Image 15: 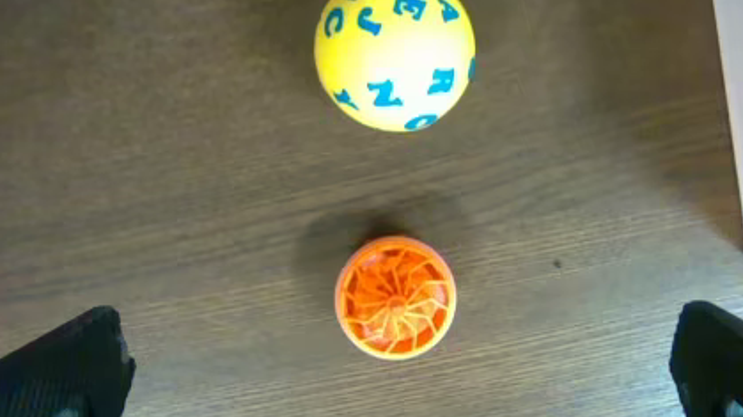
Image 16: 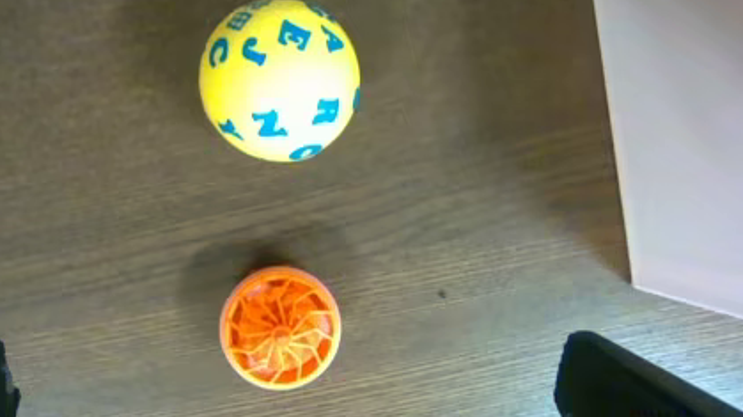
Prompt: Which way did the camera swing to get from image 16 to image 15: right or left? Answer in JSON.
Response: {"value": "left"}

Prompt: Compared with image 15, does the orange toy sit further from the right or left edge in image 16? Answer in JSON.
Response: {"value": "right"}

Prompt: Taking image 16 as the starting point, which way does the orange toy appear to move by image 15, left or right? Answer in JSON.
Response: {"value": "right"}

